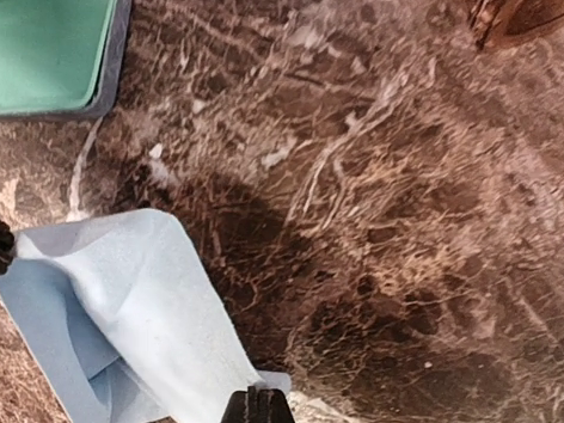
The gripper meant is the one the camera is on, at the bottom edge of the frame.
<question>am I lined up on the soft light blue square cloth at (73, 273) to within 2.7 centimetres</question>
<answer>No</answer>
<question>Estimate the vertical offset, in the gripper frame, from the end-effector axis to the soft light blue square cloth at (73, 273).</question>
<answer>Up 2.5 centimetres</answer>
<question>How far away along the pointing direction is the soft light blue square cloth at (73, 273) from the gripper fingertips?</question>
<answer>2.2 centimetres</answer>
